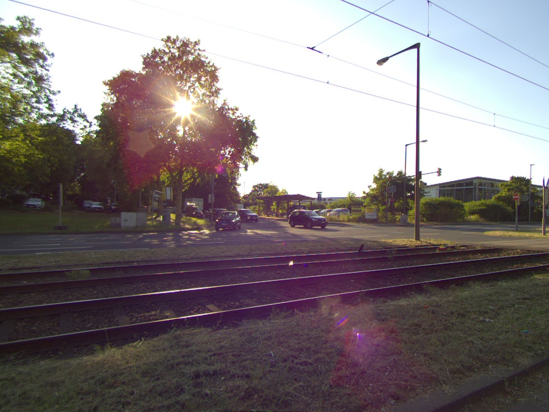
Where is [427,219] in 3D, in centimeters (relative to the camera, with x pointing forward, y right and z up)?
(4842, 2140, -181)

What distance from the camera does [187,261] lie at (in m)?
9.42

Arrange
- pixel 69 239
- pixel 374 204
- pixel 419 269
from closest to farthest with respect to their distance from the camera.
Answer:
pixel 419 269 → pixel 69 239 → pixel 374 204

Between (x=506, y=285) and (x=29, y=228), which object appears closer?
(x=506, y=285)

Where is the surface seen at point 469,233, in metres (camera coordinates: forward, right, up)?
(23.99, 13.49, -1.81)

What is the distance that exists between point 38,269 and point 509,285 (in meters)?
10.2

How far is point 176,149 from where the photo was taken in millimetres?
37457

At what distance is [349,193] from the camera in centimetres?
6951

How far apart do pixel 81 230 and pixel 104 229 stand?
1.49 metres

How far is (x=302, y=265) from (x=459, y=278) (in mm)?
3779

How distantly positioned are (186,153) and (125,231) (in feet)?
68.7

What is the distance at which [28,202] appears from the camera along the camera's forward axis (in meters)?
42.2

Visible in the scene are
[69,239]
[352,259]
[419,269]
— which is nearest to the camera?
[419,269]

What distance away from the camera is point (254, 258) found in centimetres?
1059

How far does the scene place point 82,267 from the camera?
7943mm

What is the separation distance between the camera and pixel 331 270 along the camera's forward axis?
881cm

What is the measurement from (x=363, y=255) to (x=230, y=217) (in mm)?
18878

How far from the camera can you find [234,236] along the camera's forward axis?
64.5 ft

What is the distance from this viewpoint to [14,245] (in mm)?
13192

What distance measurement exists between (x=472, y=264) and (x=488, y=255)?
9.73 feet

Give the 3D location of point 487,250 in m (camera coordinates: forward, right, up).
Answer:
(14.27, 8.75, -1.77)

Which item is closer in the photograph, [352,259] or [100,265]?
[100,265]

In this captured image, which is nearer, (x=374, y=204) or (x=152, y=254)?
(x=152, y=254)
